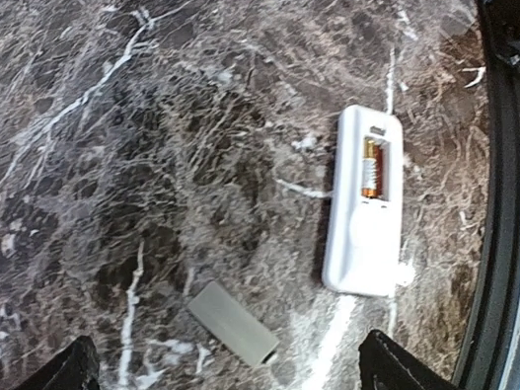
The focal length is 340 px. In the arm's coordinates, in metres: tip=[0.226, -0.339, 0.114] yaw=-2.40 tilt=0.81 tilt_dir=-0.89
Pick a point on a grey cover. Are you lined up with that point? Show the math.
Grey cover: pixel (232, 323)
Spot straight below the gripper: (218, 333)
Gap right in the image ~ 0.007 m
Gap up in the image ~ 0.007 m
Image right, in the arm's axes = (cos(yaw), sin(yaw)) = (cos(-2.40), sin(-2.40)) = (-0.737, -0.675)
Image up, in the arm's axes = (-sin(yaw), cos(yaw)) = (0.675, -0.737)
Move = gap right * image right + gap up * image up = 0.007 * (-0.737, -0.675) + 0.007 * (0.675, -0.737) = (0.000, -0.010) m
Goal = tip + move = (0.226, -0.339) + (0.000, -0.010) = (0.226, -0.349) m
Length of the move = sqrt(0.000**2 + (-0.010)**2) = 0.010 m
Lined up (within 0.02 m)? 0.010 < 0.02, so yes
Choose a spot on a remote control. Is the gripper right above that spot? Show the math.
Remote control: pixel (364, 199)
Spot straight below the gripper: (218, 333)
Gap right in the image ~ 0.091 m
Gap up in the image ~ 0.078 m
Image right, in the arm's axes = (cos(yaw), sin(yaw)) = (cos(-2.40), sin(-2.40)) = (-0.737, -0.675)
Image up, in the arm's axes = (-sin(yaw), cos(yaw)) = (0.675, -0.737)
Move = gap right * image right + gap up * image up = 0.091 * (-0.737, -0.675) + 0.078 * (0.675, -0.737) = (-0.014, -0.119) m
Goal = tip + move = (0.226, -0.339) + (-0.014, -0.119) = (0.212, -0.458) m
Length of the move = sqrt((-0.014)**2 + (-0.119)**2) = 0.120 m
Lined up (within 0.02 m)? 0.120 >= 0.02, so no
